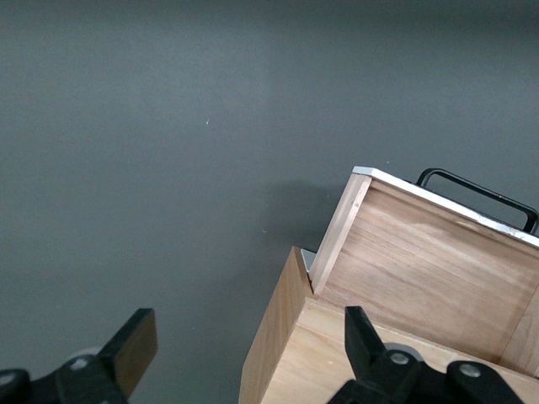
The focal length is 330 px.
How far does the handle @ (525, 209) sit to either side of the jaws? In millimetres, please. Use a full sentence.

The TCP must translate sideways to align with the handle @ (525, 209), by 321 millimetres to the right.

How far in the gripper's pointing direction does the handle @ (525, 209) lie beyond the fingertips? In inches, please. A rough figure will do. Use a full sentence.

Looking down the gripper's axis, the fingertips are behind the handle @ (525, 209) by 9 inches.

